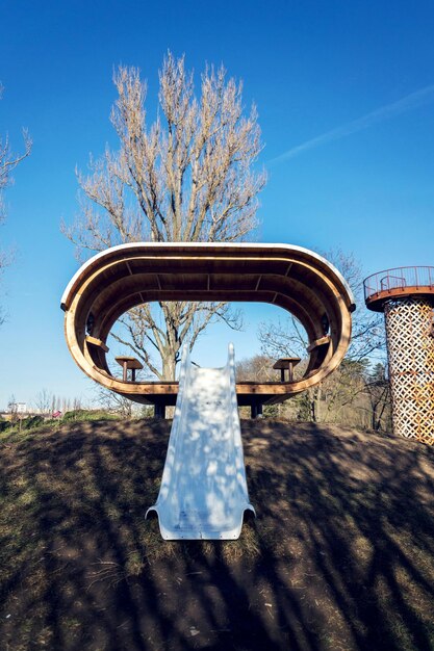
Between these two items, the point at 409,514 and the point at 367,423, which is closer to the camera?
the point at 409,514

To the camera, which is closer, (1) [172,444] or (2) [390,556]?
(2) [390,556]

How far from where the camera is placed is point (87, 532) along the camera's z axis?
6.27m

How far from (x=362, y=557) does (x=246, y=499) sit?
1645 millimetres

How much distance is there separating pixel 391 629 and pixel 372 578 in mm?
877

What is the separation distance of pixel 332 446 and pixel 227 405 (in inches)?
95.5

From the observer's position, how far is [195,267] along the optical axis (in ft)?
41.2

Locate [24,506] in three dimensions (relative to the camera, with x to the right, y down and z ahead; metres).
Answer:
(-2.85, 2.69, 6.99)

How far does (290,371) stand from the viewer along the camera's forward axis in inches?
487

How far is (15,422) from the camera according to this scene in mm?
17531

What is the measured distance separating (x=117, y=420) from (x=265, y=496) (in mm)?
5334

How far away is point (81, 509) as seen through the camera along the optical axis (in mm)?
6898

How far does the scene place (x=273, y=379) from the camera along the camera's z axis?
2806cm

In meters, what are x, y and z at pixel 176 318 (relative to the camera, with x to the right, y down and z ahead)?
(-1.64, -0.27, 19.03)

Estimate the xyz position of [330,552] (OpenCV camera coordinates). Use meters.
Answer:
(1.46, 2.92, 6.07)

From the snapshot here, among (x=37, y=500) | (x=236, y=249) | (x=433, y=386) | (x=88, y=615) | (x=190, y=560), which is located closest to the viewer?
(x=88, y=615)

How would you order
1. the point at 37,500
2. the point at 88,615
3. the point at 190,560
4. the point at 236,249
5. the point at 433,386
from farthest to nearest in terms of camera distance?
the point at 433,386 → the point at 236,249 → the point at 37,500 → the point at 190,560 → the point at 88,615

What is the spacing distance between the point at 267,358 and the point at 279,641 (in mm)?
24904

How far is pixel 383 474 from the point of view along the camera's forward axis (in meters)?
8.77

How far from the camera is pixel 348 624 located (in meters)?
4.72

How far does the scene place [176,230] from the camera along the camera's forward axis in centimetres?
1925

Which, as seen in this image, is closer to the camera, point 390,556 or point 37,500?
point 390,556

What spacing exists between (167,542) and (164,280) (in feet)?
27.4
